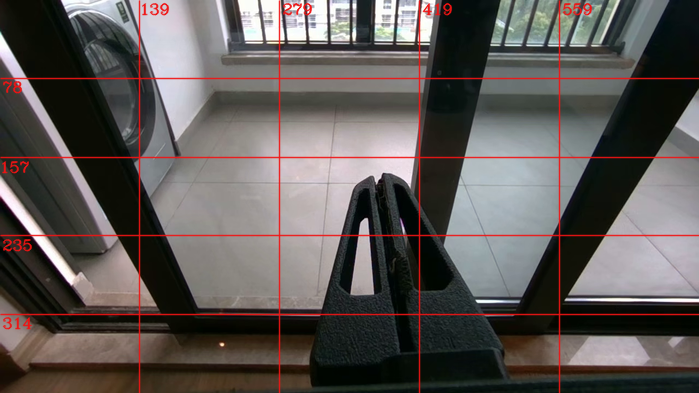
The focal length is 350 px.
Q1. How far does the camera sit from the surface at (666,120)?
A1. 14.7 inches

